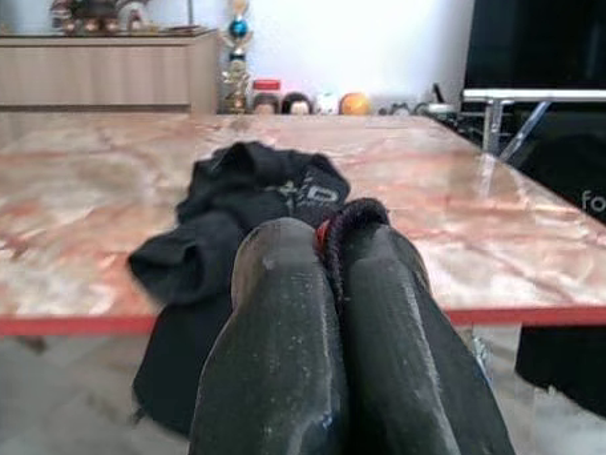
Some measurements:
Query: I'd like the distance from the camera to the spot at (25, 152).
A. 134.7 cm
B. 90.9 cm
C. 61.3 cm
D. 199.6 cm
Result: B.
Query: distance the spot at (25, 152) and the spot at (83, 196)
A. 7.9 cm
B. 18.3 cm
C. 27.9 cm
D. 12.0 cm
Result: C.
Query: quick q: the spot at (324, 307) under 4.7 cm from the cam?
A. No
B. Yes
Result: A.
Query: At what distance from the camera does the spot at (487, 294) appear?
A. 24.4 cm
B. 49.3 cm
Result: B.
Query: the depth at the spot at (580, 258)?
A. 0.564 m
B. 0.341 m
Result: A.
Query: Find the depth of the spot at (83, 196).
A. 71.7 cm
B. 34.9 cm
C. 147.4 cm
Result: A.
